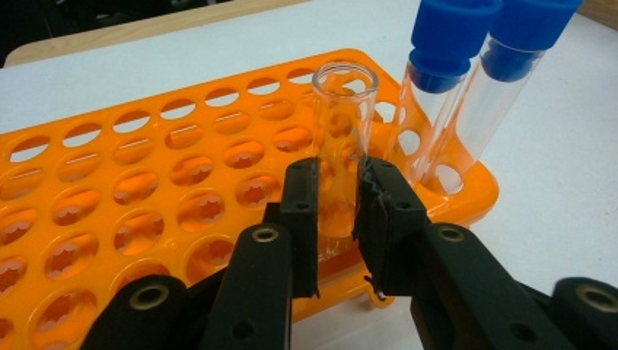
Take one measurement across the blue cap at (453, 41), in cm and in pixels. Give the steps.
Actual span ≈ 1.5 cm
Edge pixels: (415, 22), (477, 53)
Span in pixels = sqrt((477 - 415)^2 + (53 - 22)^2) = 69 px
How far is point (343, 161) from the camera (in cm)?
7.6
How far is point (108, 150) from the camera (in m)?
0.141
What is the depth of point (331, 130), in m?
0.071
